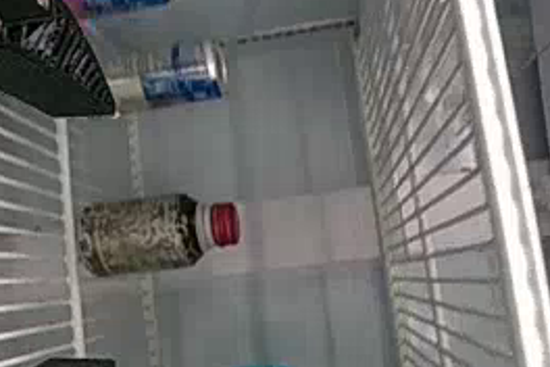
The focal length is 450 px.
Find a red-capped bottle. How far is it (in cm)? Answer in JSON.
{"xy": [140, 234], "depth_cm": 36.3}
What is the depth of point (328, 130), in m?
0.540
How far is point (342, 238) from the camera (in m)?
0.514
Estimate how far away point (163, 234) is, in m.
0.362
